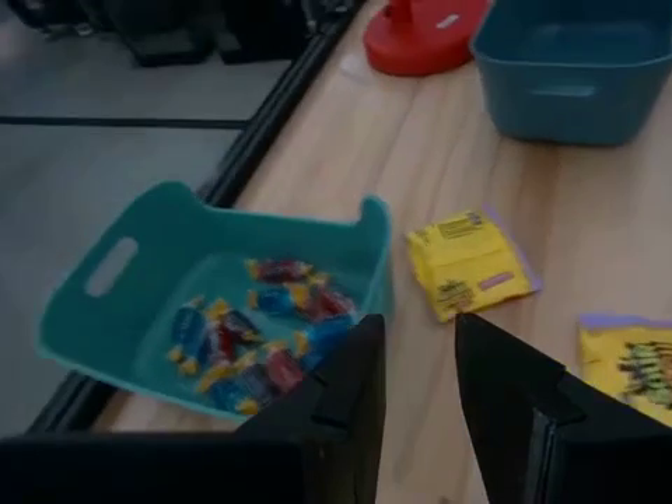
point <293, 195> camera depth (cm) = 41.5
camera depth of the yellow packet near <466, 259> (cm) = 30.4
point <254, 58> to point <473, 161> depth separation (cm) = 211.2
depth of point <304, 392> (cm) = 6.8
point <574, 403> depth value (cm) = 6.0
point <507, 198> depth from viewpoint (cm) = 34.0
